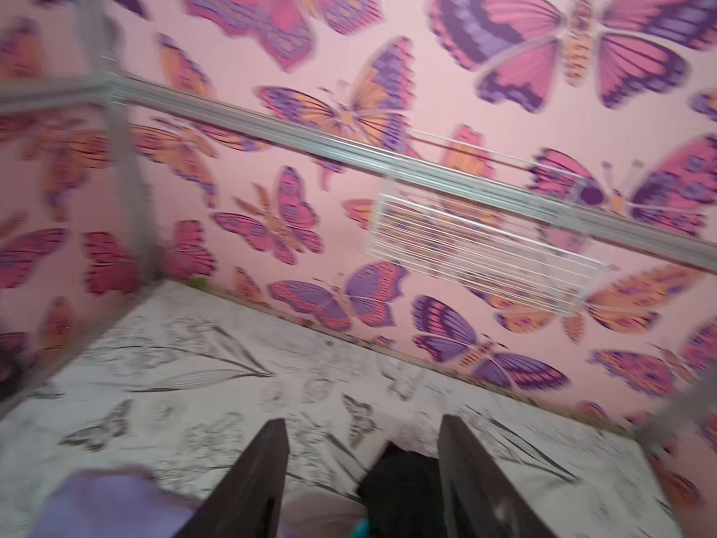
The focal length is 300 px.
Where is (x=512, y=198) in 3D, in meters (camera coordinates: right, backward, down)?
(0.256, -0.493, -0.108)

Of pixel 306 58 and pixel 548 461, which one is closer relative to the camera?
pixel 306 58

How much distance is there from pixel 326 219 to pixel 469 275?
0.30m

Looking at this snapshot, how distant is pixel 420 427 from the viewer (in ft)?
1.91

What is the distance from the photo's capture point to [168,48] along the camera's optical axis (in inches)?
20.20

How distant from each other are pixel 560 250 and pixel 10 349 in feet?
3.05

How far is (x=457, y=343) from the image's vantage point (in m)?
0.68

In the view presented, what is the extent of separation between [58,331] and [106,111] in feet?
1.26

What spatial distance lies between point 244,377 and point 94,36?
57.8 centimetres

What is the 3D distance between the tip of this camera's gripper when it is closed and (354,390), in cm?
54.9

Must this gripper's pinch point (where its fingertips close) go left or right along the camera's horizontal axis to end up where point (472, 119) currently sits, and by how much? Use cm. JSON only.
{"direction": "right", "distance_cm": 17.6}

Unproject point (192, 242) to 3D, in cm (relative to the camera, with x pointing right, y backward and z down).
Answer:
(-38.6, -71.3, -5.9)

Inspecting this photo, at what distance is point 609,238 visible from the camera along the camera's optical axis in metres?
0.49

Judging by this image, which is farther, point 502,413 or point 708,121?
point 502,413

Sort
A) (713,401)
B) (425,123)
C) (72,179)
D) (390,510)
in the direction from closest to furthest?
(390,510)
(425,123)
(72,179)
(713,401)

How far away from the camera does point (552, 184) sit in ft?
1.57

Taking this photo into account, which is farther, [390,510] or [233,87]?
[233,87]

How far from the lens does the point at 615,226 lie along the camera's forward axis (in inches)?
19.01

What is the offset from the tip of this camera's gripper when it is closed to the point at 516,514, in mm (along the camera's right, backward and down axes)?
(29, 35, -4)

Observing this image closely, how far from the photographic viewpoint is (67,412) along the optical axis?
48.7 cm

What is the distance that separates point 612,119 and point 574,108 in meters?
0.05

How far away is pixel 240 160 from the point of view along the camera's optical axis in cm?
58.6

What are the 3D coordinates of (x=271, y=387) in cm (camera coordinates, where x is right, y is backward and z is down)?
(-16.5, -58.5, 21.0)

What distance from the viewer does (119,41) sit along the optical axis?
1.711ft

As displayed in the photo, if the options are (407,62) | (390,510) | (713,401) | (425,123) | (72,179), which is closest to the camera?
(390,510)

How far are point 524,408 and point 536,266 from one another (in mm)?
314

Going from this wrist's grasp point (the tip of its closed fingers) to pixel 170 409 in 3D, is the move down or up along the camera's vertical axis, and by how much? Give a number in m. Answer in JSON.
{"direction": "down", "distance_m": 0.172}
